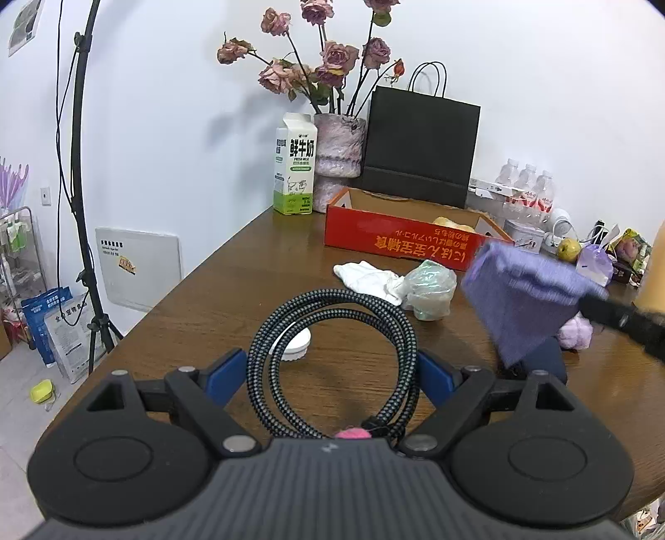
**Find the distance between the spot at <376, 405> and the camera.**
8.9 in or so.

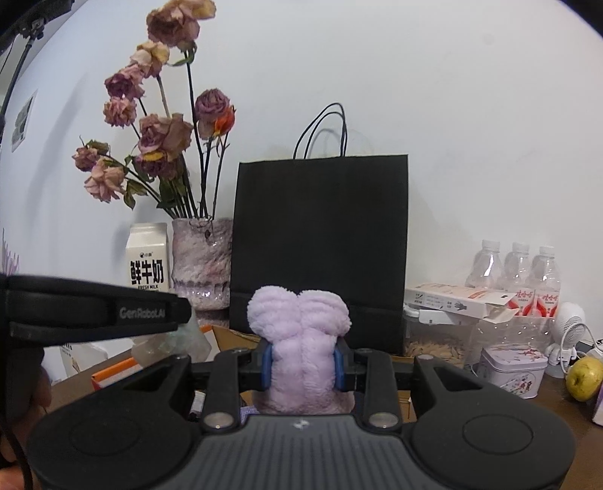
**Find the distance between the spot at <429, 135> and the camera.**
16.1 in or so.

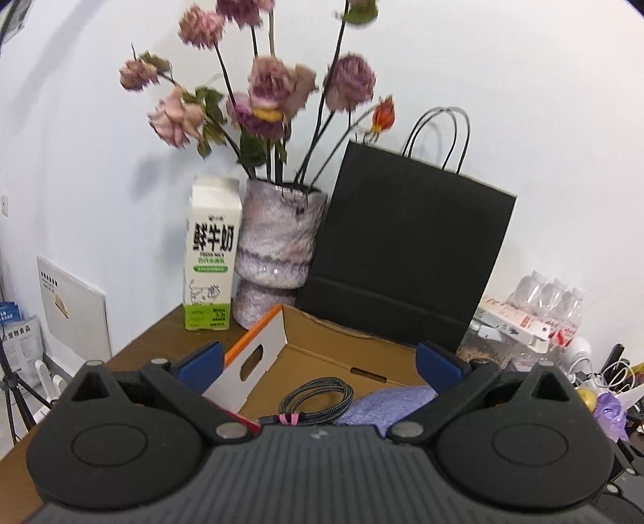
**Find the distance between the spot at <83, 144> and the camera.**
22.2 in or so.

